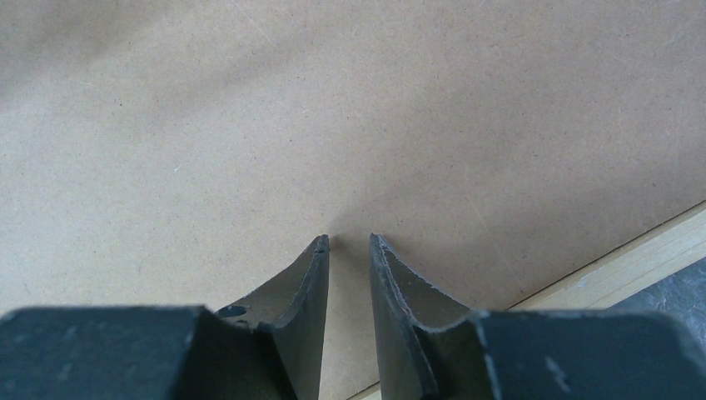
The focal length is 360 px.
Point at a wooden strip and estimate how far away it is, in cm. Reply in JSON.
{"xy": [668, 249], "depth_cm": 13.6}
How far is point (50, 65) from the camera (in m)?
0.169
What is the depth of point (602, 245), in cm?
14.3
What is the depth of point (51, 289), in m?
0.177
